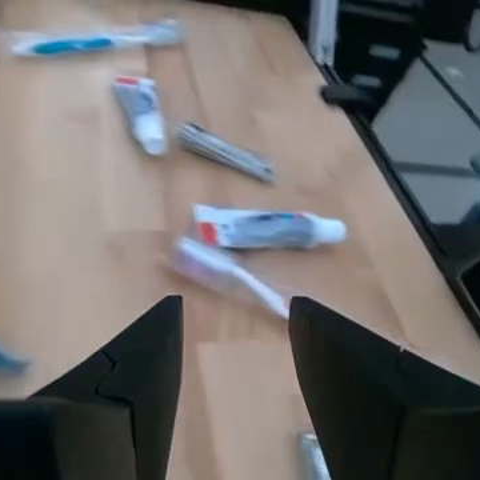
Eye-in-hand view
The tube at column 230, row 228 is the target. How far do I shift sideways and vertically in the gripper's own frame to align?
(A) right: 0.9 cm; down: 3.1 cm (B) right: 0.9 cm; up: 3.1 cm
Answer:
(A)
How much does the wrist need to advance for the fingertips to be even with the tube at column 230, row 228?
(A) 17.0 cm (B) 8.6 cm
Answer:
(A)
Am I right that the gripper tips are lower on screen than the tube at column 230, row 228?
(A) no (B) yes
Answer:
(B)
